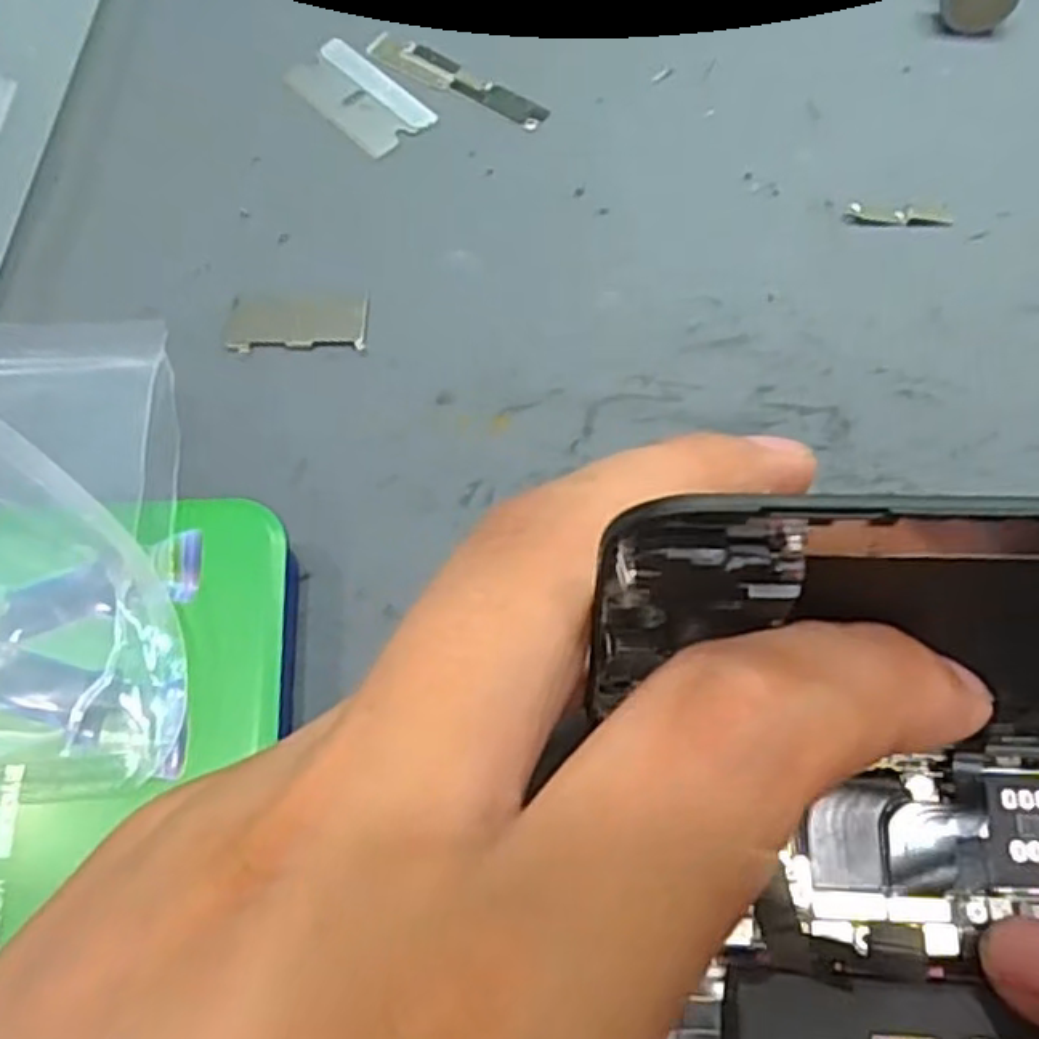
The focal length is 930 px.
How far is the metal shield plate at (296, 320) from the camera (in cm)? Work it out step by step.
Edges: (225, 324), (368, 322)
True size: about 3.0 cm
Size in pixels = sqrt((368 - 225)^2 + (324 - 322)^2) = 143 px
Depth = focal length * true size / size in pixels = 930 * 3.0 / 143 = 19.5 cm
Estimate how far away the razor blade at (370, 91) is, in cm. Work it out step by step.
Edges: (320, 46), (422, 132)
True size: about 3.2 cm
Size in pixels = sqrt((422 - 320)^2 + (132 - 46)^2) = 133 px
Depth = focal length * true size / size in pixels = 930 * 3.2 / 133 = 22.4 cm
